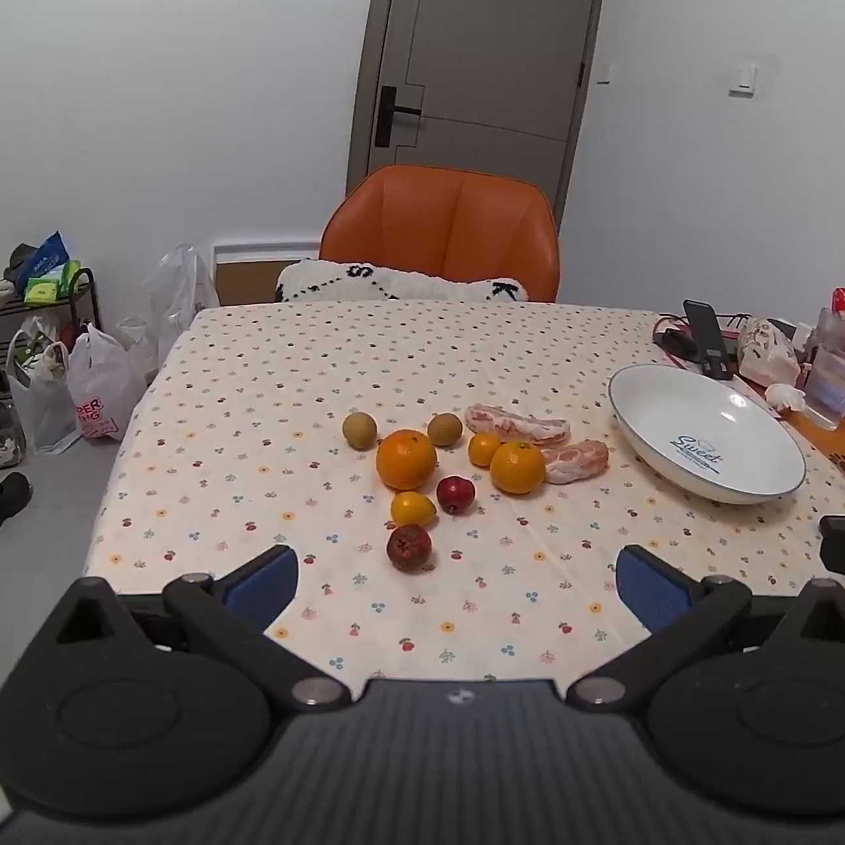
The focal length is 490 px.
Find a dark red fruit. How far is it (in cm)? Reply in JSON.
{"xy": [407, 550], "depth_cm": 26.9}
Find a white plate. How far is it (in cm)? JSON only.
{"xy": [689, 426], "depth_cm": 45.8}
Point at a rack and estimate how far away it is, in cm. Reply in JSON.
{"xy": [79, 288], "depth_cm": 129.3}
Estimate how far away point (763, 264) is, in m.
1.01
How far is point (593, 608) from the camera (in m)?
0.27
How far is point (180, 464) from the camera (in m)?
0.32
